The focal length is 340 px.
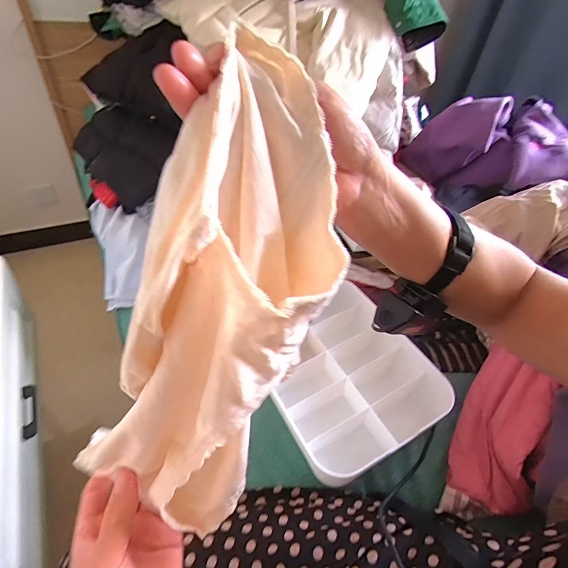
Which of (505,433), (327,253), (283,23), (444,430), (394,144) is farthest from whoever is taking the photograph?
(394,144)

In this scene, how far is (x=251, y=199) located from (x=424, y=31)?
2.830 feet

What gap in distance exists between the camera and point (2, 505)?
50.3cm

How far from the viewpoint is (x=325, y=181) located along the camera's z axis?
0.662ft

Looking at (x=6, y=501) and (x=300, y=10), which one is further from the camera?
(x=300, y=10)

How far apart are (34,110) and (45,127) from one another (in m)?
0.065

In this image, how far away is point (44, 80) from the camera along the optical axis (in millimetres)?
1157

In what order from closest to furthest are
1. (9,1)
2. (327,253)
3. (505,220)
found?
(327,253)
(505,220)
(9,1)

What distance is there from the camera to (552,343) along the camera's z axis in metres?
0.269

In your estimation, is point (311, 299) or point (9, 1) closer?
point (311, 299)

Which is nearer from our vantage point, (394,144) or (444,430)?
(444,430)

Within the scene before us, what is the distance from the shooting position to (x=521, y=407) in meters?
0.472

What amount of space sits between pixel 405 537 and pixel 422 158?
78.8cm

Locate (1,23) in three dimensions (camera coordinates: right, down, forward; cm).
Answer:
(-91.1, -83.9, 110.9)

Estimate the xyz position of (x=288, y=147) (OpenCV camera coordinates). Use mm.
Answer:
(3, -78, 196)

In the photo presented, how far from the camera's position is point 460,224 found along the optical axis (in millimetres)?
271

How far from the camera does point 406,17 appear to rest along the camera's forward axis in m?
0.755

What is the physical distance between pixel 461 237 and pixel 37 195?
1.711 metres

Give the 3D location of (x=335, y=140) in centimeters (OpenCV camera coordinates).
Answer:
(3.1, -8.5, 20.5)

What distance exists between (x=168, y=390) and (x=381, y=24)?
851 mm

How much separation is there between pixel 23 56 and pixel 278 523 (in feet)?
5.126

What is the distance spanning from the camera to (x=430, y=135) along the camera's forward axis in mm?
943

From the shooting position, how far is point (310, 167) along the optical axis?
200 millimetres
